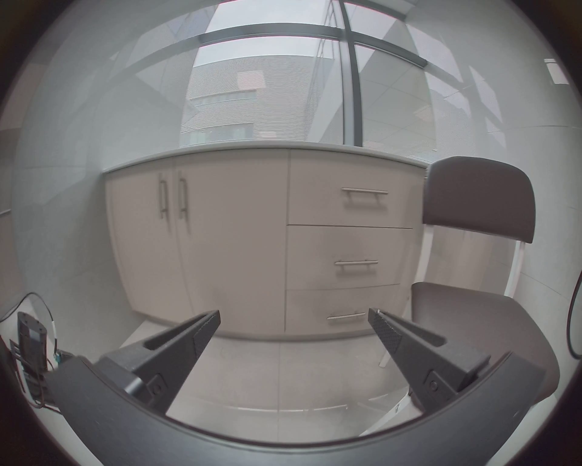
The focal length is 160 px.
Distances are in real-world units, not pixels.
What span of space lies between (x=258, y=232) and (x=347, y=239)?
0.916 ft

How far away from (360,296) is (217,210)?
0.580 metres

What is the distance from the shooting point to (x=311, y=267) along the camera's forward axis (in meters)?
0.500

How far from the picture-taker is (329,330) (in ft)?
1.873

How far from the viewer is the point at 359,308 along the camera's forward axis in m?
0.548

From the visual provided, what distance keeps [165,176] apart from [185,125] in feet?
2.616

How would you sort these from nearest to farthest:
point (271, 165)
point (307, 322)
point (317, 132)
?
point (271, 165) < point (307, 322) < point (317, 132)

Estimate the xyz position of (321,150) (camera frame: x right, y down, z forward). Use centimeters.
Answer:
(8.9, -24.2, 41.2)

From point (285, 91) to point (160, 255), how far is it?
1.147 meters

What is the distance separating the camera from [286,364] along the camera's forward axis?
524mm

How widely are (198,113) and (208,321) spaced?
1.316 metres

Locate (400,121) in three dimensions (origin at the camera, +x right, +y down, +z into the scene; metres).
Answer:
(0.749, -0.767, 0.777)

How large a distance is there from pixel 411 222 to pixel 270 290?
556 mm

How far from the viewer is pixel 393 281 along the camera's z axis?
526 millimetres

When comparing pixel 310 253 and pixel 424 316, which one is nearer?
pixel 424 316

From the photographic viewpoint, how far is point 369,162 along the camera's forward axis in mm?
425

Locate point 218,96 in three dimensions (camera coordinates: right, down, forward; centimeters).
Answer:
(-50.1, -94.7, 79.6)

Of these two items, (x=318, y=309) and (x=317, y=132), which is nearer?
(x=318, y=309)

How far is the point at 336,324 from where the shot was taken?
56.3 centimetres

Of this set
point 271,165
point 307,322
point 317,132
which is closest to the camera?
point 271,165

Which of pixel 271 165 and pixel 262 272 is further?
pixel 262 272

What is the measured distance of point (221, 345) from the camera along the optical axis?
588 millimetres

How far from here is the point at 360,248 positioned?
0.489m
